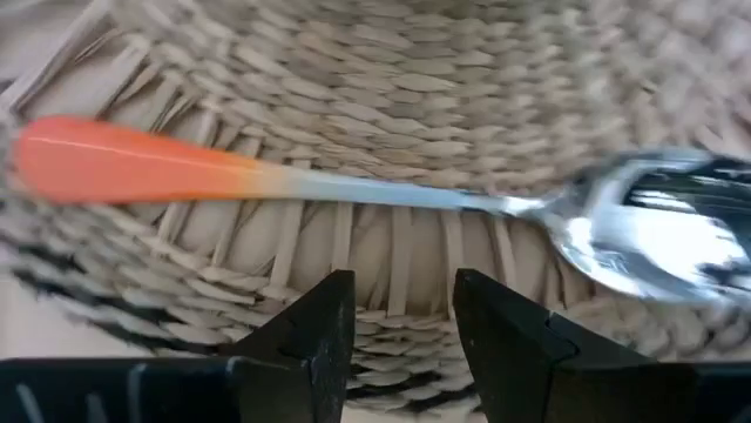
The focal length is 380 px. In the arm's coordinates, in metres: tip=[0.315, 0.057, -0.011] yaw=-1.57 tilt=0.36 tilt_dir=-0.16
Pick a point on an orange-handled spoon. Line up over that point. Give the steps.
Orange-handled spoon: at (387, 187)
Spot straight below the gripper: (408, 280)
Gap right in the image ≈ -0.007 m
Gap up in the image ≈ 0.026 m
Image right, in the arm's axes = (cos(yaw), sin(yaw)) = (cos(-1.57), sin(-1.57)) = (0.001, -1.000)
Image up, in the arm's axes = (-sin(yaw), cos(yaw)) = (1.000, 0.001)
Move = gap right × image right + gap up × image up = -0.007 × (0.001, -1.000) + 0.026 × (1.000, 0.001) = (0.026, 0.007) m
Goal = tip + move = (0.315, 0.057) + (0.026, 0.007) = (0.341, 0.064) m
Distance to move = √(0.026² + 0.007²) = 0.027 m
Already lined up (within 0.02 m)? 0.027 ≥ 0.02, so no
